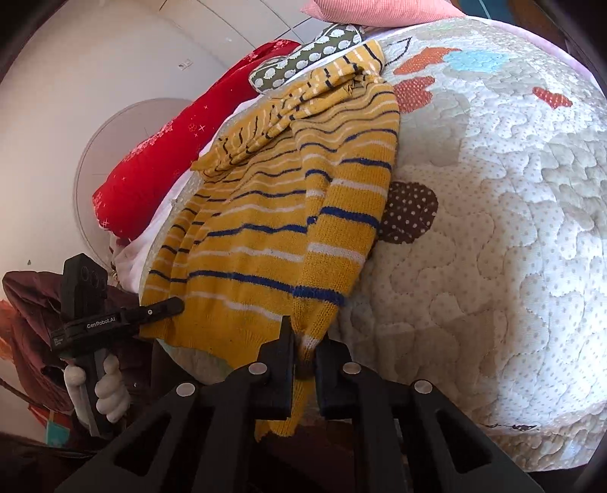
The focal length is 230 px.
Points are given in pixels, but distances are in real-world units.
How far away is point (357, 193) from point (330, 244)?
3.4 centimetres

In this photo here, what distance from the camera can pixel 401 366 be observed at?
0.308 feet

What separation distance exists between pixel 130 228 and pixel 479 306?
0.974m

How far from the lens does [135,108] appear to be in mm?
1146

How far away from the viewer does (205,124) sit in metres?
0.712

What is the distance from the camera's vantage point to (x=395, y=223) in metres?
0.115

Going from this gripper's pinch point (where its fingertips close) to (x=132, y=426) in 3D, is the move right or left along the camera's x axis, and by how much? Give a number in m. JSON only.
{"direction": "left", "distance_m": 0.051}

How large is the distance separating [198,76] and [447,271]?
8.252ft

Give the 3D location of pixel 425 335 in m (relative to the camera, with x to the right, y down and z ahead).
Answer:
(0.057, 0.033, 0.090)

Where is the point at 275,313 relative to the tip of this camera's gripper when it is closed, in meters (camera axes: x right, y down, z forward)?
(-0.015, -0.006, 0.003)

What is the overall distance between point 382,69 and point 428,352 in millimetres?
370

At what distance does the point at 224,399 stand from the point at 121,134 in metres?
1.874

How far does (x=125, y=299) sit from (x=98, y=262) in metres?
1.055

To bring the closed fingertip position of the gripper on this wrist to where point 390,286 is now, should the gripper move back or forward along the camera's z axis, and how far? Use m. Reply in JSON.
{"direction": "back", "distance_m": 0.022}

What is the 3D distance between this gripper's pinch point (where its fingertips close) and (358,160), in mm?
106

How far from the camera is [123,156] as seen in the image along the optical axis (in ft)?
3.758

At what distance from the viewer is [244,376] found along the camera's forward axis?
73 mm

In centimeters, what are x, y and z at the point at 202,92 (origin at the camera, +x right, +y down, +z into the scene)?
(-90.6, -157.8, 161.4)

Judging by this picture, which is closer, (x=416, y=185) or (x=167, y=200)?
(x=416, y=185)

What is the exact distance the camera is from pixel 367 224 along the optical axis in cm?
11.2

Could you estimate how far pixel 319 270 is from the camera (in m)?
0.108

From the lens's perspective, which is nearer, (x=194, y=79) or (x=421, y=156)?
(x=421, y=156)

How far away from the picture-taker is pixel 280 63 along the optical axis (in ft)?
1.774

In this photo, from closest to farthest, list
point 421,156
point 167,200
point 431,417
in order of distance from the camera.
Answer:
point 431,417 < point 421,156 < point 167,200

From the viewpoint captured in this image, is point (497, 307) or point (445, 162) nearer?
point (497, 307)

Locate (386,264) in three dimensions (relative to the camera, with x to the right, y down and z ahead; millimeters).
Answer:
(44, 2, 112)

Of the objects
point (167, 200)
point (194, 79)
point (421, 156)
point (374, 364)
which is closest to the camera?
point (374, 364)
